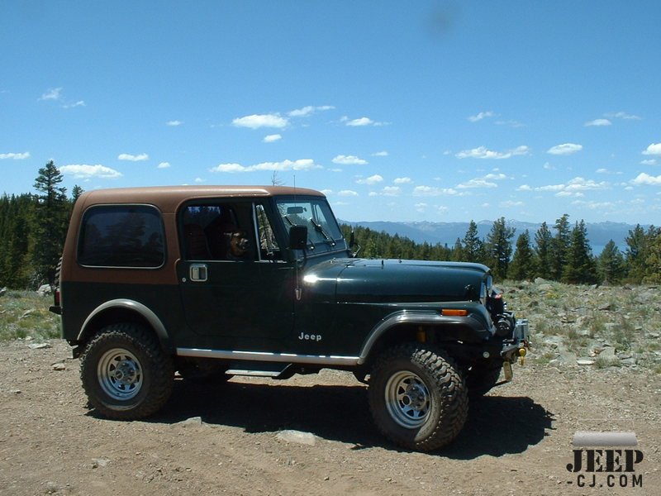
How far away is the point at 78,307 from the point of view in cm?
661

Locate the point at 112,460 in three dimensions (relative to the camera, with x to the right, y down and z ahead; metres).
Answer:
(-1.83, 1.78, 5.25)

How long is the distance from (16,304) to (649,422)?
53.1ft

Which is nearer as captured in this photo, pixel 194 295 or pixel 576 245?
pixel 194 295

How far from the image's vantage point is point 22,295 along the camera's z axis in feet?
78.2

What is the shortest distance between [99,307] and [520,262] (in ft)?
248

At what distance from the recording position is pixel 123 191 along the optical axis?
21.6ft

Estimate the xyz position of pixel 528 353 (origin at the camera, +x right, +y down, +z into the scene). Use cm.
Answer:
(286, 152, 902)

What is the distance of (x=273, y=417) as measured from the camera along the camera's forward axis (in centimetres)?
661

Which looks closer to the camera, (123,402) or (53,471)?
(53,471)

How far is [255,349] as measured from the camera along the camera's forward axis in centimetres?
599

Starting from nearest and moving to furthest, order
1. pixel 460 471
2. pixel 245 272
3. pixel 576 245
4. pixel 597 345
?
pixel 460 471 < pixel 245 272 < pixel 597 345 < pixel 576 245

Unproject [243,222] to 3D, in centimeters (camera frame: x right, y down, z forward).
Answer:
(-85, -24, 606)

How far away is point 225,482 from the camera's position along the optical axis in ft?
15.8

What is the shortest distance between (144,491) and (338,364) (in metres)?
1.95

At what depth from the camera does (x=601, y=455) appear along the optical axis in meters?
5.26

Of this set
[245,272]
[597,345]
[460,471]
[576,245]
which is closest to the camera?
[460,471]

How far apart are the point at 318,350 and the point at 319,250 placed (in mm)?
1158

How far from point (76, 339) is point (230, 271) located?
203 cm

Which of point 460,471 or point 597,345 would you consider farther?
point 597,345

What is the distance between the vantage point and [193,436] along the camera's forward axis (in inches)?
233

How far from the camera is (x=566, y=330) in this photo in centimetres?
1031

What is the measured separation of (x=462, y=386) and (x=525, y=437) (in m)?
1.00
